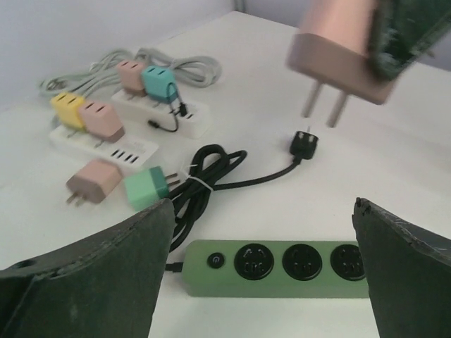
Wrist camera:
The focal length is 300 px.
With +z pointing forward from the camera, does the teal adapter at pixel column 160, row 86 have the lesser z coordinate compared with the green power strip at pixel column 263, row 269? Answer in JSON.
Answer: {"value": "no"}
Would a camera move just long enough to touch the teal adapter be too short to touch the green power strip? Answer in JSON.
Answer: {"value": "no"}
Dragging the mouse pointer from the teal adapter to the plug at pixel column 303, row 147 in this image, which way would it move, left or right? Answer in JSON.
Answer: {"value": "right"}
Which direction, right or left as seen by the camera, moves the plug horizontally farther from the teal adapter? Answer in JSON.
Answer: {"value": "right"}
